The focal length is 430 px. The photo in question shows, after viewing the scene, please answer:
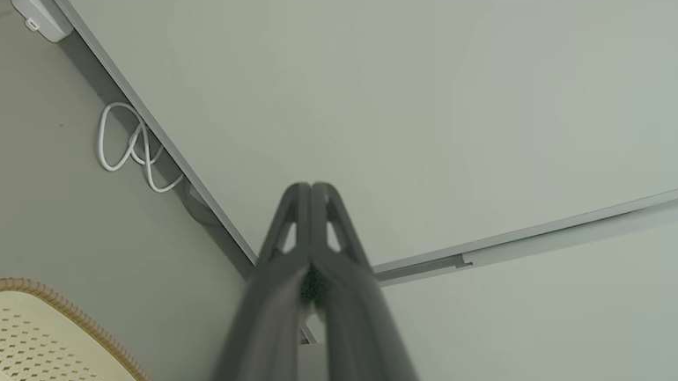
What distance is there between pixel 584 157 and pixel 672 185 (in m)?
0.180

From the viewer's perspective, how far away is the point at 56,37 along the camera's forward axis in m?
0.676

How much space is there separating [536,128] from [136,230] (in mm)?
714

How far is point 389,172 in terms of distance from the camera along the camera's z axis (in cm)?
80.2

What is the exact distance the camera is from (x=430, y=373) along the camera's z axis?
116.0cm

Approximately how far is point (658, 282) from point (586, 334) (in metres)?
0.204

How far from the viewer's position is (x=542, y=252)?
0.883 metres

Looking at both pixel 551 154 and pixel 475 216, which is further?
pixel 475 216

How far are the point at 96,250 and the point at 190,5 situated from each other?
1.332 feet

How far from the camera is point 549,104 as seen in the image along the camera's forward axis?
70.4 cm

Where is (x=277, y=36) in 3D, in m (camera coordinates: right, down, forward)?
(-0.094, -0.241, 0.655)

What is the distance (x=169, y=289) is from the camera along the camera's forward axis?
783mm

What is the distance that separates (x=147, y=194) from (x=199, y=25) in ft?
1.105

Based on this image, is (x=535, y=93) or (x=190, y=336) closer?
(x=535, y=93)

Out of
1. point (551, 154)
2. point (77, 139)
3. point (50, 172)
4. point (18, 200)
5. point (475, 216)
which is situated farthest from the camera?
point (475, 216)

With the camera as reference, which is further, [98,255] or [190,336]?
[190,336]

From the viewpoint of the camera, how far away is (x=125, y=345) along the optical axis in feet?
2.157

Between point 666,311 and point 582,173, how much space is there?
1.442 feet

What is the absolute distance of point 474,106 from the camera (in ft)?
2.339

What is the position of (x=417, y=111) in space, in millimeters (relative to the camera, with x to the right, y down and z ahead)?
(134, -134, 724)

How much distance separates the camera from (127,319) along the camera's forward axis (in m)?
0.676

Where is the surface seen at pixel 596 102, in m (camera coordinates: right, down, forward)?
(0.418, -0.143, 0.698)

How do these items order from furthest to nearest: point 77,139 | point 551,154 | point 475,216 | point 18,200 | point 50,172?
point 475,216 → point 551,154 → point 77,139 → point 50,172 → point 18,200
